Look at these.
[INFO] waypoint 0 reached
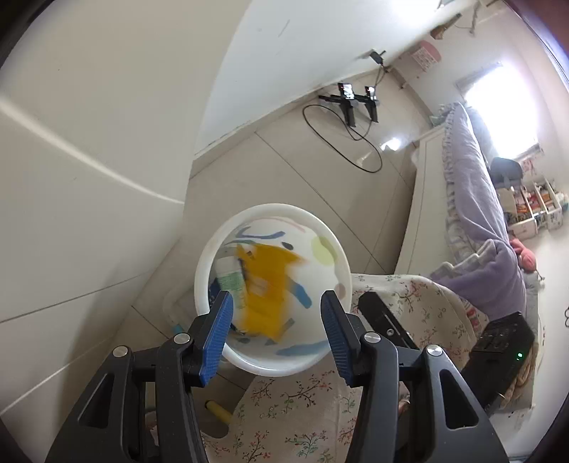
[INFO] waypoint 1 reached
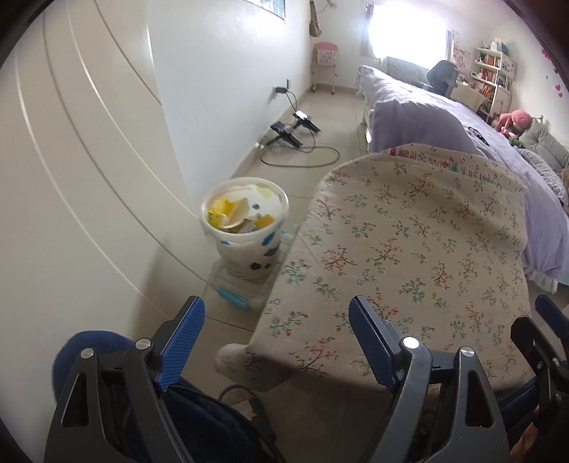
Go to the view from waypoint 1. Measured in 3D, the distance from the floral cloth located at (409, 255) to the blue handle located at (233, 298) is 41.0 centimeters.
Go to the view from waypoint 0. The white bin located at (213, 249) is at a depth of 20.1 centimeters.
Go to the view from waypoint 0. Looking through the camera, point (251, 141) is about 64.1 centimeters away.
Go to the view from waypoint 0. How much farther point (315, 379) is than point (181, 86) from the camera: 15.9 centimeters.
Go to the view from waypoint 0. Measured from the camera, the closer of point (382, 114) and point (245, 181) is point (245, 181).
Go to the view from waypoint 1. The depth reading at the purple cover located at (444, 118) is 33.7 centimeters.
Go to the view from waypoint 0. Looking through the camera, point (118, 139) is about 7.9 centimeters away.
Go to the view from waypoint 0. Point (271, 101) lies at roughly 53.9 centimeters from the camera.
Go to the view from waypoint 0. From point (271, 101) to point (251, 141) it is 15.0 centimeters.
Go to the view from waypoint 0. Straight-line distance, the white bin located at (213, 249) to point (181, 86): 14.6 centimeters.
